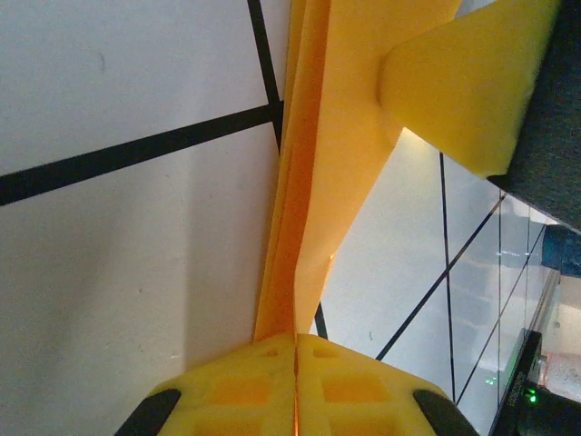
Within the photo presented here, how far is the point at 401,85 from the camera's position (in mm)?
87

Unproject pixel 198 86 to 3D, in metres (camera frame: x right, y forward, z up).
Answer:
(-0.018, 0.072, 0.027)

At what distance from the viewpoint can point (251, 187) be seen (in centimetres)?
8.5

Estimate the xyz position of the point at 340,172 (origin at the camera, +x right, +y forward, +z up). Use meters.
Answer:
(0.015, 0.102, 0.014)

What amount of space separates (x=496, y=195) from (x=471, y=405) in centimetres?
15.0

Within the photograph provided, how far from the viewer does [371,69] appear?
0.099 metres

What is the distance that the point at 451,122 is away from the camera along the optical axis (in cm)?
7.5

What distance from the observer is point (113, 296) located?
0.064m

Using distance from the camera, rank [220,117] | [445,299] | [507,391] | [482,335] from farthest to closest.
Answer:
1. [507,391]
2. [482,335]
3. [445,299]
4. [220,117]

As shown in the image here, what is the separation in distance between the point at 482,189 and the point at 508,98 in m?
0.175

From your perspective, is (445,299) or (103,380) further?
(445,299)

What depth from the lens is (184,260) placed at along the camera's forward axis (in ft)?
0.244

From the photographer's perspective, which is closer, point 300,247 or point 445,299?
point 300,247

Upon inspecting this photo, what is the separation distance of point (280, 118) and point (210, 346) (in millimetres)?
57

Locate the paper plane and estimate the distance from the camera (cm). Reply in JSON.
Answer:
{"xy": [318, 182], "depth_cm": 9.7}

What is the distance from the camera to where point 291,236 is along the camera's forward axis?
94 millimetres

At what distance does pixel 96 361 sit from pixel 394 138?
9.8cm

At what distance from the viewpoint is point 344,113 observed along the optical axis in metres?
0.098
